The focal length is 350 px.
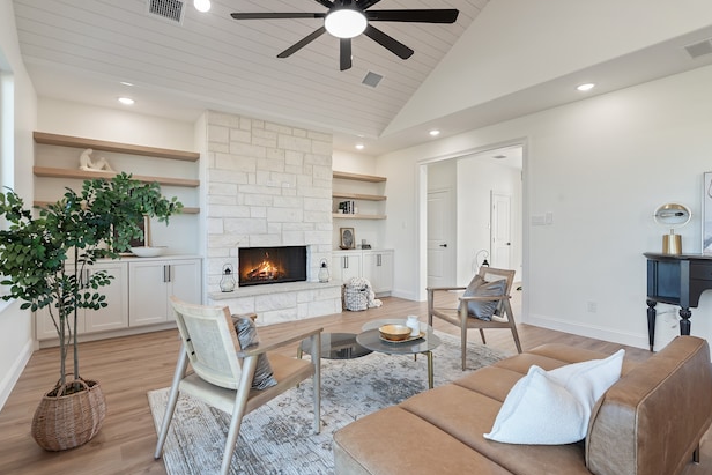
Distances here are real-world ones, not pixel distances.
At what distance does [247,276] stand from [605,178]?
445cm

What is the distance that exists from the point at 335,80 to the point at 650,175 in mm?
3557

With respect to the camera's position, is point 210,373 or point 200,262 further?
point 200,262

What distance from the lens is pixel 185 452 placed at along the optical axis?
1890 mm

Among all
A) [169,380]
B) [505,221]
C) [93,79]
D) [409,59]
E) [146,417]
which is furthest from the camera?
[505,221]

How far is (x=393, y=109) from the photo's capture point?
5208 millimetres

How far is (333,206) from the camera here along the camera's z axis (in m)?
6.45

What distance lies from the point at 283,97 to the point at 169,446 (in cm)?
385

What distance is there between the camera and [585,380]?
4.05ft

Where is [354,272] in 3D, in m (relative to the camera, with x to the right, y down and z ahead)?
(-0.03, 0.59, 6.08)

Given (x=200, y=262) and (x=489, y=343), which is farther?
(x=200, y=262)

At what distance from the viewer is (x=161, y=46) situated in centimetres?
340

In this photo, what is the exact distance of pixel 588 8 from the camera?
330 cm

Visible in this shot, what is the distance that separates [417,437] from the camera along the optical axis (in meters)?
1.22

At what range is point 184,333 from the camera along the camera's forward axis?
185cm

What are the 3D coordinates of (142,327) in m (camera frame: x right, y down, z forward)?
(-2.52, 1.06, 4.17)

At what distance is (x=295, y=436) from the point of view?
2050 mm

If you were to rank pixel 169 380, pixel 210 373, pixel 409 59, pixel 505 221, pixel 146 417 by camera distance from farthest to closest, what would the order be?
pixel 505 221, pixel 409 59, pixel 169 380, pixel 146 417, pixel 210 373

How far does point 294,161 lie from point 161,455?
12.8 feet

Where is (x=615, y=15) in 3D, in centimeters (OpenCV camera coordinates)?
(226, -193, 312)

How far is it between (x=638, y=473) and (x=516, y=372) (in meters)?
0.87

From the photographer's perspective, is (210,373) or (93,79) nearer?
(210,373)

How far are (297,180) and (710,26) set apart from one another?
4296 millimetres
